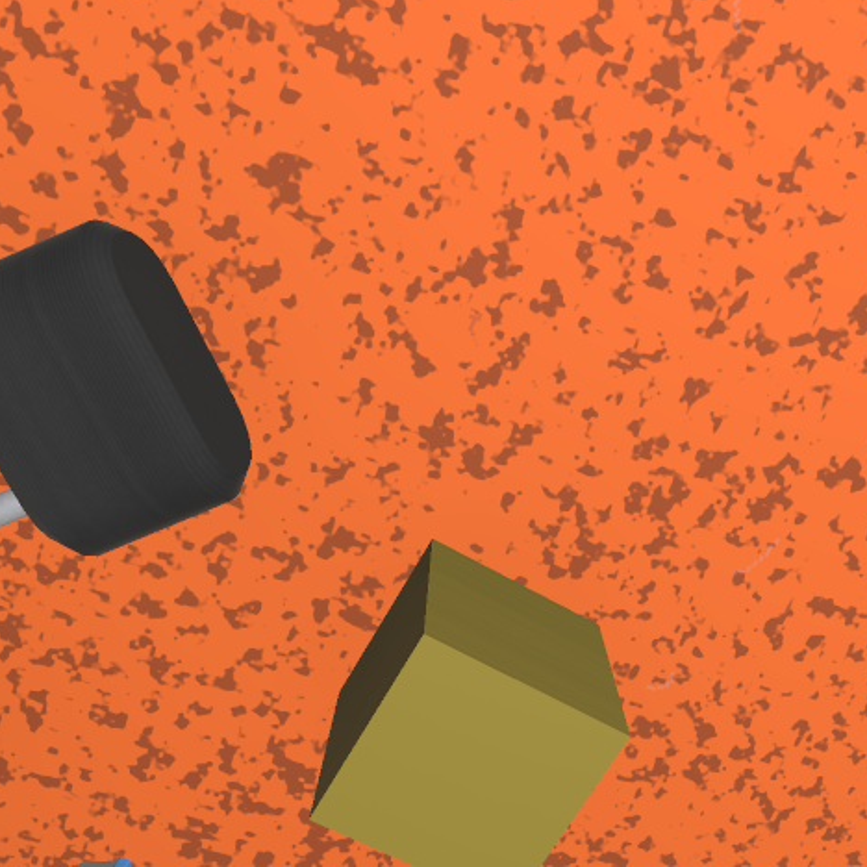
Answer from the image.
The arm's lateral step to align the jaws with the charger at (87, 393) is 52mm to the left.
The hand-frame displacement from the fingertips to the point at (408, 34) is 14mm to the left, 102mm up and 41mm forward.
Measured from the fingertips, the block at (469, 723) is 18mm away.
